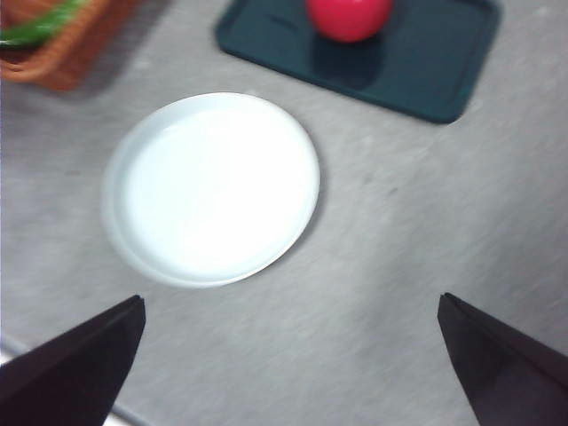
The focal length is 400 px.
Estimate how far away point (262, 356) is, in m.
0.307
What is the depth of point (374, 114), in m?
0.380
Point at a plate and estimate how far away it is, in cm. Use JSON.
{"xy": [211, 186], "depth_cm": 36.2}
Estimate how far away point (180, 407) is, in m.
0.299
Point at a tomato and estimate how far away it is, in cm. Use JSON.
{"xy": [348, 16], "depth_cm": 35.8}
